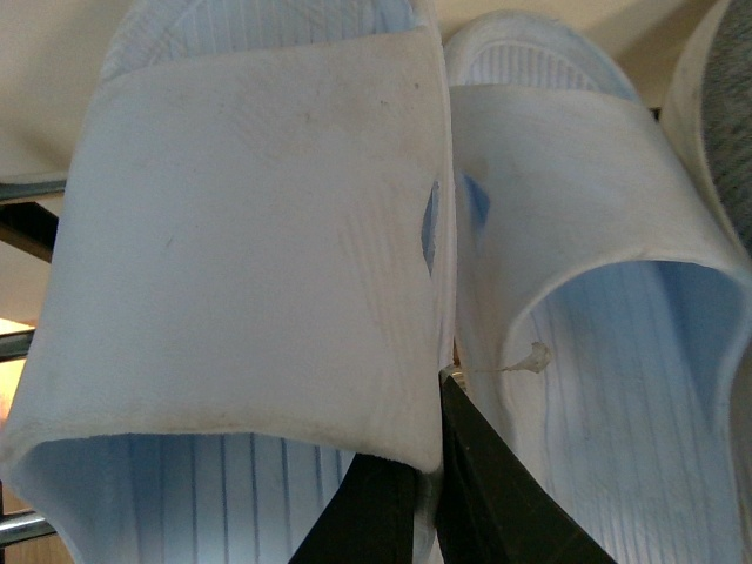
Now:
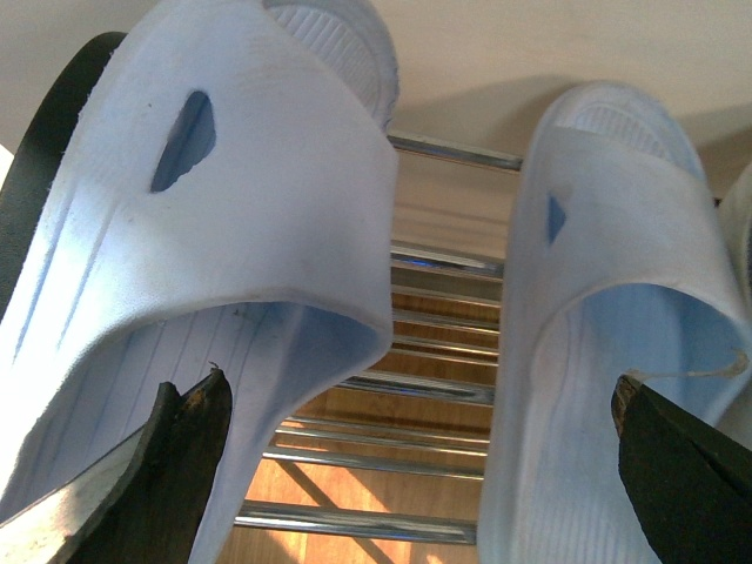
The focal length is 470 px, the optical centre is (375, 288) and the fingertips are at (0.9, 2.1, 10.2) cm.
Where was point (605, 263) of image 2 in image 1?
[550, 252]
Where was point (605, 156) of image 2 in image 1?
[515, 109]
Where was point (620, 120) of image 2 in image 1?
[522, 55]
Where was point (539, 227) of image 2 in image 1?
[464, 222]
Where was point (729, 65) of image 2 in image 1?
out of view
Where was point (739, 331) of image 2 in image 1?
[735, 281]
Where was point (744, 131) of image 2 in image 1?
[662, 21]
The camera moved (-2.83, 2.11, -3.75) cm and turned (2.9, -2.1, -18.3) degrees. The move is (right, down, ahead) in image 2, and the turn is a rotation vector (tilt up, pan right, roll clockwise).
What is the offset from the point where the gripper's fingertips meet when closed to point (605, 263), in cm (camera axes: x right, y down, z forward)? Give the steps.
Match in image 1: (550, 252)
Lens distortion: small
Corrected for the turn = (550, 252) rotated by (-2.9, 2.1, 18.3) degrees = (568, 335)
Parallax in y = 335 - 263 = 72 px
Pixels from centre = 335 - 288 = 47 px
Depth = (focal length × move down - pixels from centre × move ahead) / parallax = (470 × 2.11 - 47 × (-3.75)) / 72 = (991.7 - (-176.25)) / 72 = 1167.95 / 72 = 16.2 cm
Right of the camera = (x - centre x) × depth / focal length = (605 - 375) × 16.2 / 470 = 7.9 cm
Down from the camera = (y - centre y) × depth / focal length = (263 - 288) × 16.2 / 470 = -0.9 cm
From the fingertips = (right, down, depth) - fingertips = (7.9, -0.9, 16.2) - (0.9, 2.1, 10.2) = (7.0, -3.0, 6.0) cm
If I closed now, would that point be between the fingertips? no
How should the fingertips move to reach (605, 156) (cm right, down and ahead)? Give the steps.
Match in image 1: (515, 109)
Lens distortion: small
Corrected for the turn = (515, 109) rotated by (-2.9, 2.1, 18.3) degrees = (577, 188)
Parallax in y = 188 - 156 = 32 px
Pixels from centre = 188 - 288 = -100 px
Depth = (focal length × move down - pixels from centre × move ahead) / parallax = (470 × 2.11 - (-100) × (-3.75)) / 32 = (991.7 - 375) / 32 = 616.7 / 32 = 19.3 cm
Right of the camera = (x - centre x) × depth / focal length = (605 - 375) × 19.3 / 470 = 9.4 cm
Down from the camera = (y - centre y) × depth / focal length = (156 - 288) × 19.3 / 470 = -5.4 cm
From the fingertips = (right, down, depth) - fingertips = (9.4, -5.4, 19.3) - (0.9, 2.1, 10.2) = (8.5, -7.5, 9.1) cm
If I closed now, would that point be between the fingertips? no
